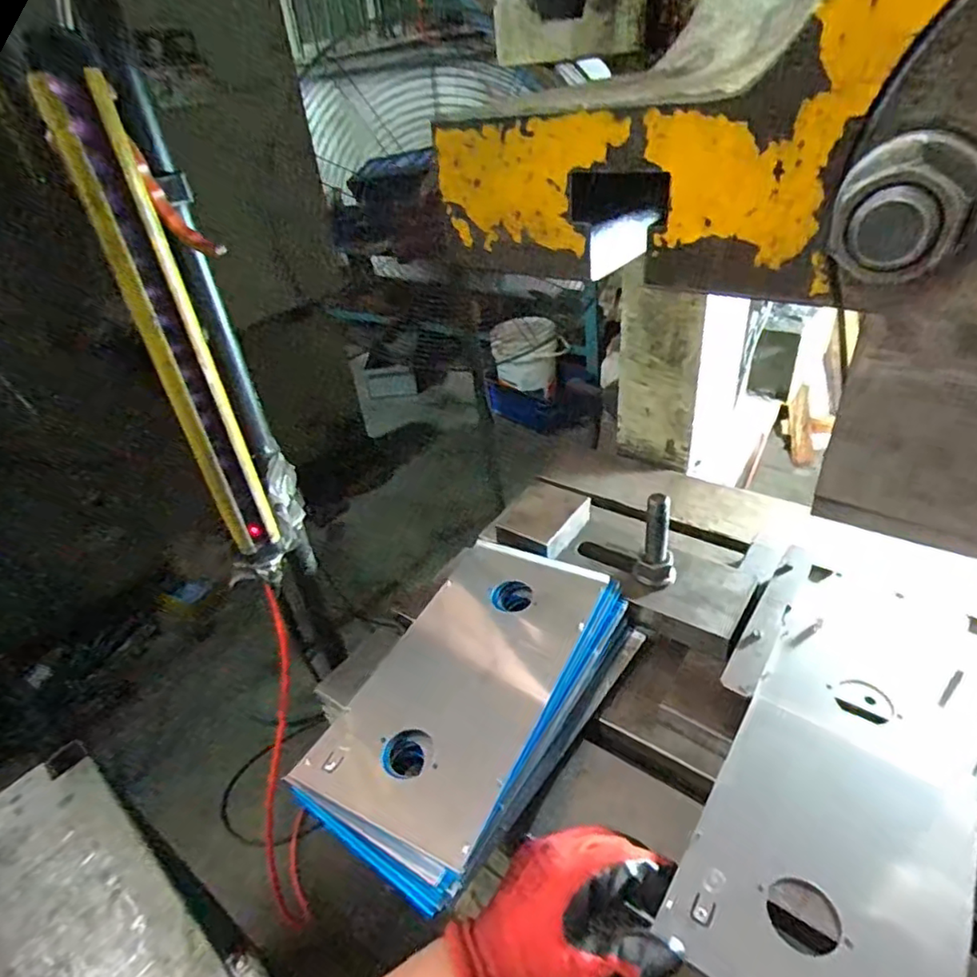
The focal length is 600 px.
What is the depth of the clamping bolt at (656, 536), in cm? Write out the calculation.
Endpoints: (669, 497), (651, 588)
Real span ~ 8.7 cm
Apparent span = sqrt((669 - 651)**2 + (588 - 497)**2) = 93 px
Distance from the camera = focal length * real span / apparent span = 600 * 8.7 / 93 = 56.1 cm
